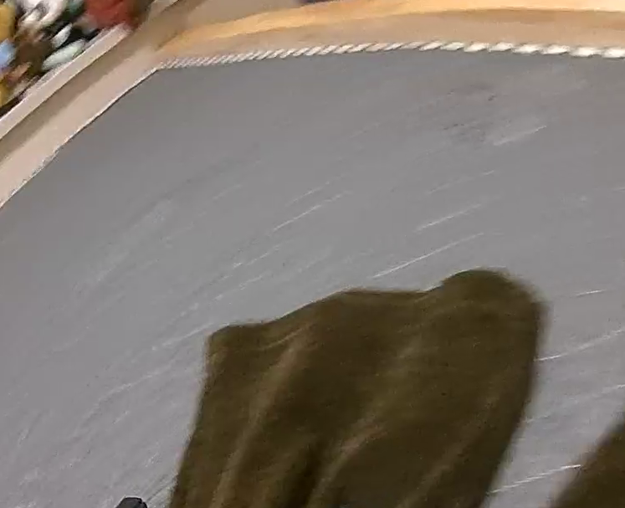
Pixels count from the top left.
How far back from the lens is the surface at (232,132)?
About 32 inches
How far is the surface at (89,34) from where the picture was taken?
About 57 inches
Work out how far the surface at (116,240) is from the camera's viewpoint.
About 30 inches
